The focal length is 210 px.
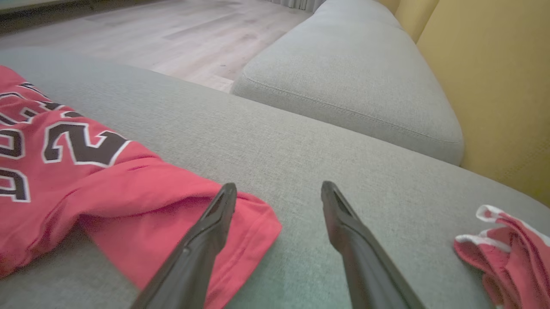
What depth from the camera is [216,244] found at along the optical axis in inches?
3.16

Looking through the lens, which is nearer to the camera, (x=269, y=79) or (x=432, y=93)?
(x=269, y=79)

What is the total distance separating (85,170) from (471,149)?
2.192 feet

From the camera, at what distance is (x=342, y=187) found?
21.8cm

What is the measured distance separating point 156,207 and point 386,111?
455 millimetres

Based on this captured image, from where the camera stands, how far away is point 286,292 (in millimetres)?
143

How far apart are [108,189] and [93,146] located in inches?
2.12

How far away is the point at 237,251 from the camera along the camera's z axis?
134 mm

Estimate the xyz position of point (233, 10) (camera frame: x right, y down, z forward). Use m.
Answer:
(-0.461, -1.803, 2.315)

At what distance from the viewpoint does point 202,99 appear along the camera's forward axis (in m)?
0.311

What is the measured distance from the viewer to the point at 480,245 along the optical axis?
0.167 meters

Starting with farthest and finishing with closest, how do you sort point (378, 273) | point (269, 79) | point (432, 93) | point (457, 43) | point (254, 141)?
point (457, 43) > point (432, 93) > point (269, 79) > point (254, 141) > point (378, 273)

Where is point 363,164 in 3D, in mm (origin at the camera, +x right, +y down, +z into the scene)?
(107, -9, 257)

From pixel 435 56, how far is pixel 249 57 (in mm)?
1059

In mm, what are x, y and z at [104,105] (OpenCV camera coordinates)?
(-211, -82, 256)

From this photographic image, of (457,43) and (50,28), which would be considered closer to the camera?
(457,43)

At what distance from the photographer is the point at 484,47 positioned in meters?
0.539

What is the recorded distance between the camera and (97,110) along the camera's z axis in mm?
247

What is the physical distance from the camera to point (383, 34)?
850mm

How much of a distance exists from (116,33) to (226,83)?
1013 millimetres

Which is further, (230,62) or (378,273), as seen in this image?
(230,62)

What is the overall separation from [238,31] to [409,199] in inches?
81.35

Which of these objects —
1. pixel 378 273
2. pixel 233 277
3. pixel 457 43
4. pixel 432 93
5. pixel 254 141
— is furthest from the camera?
pixel 457 43
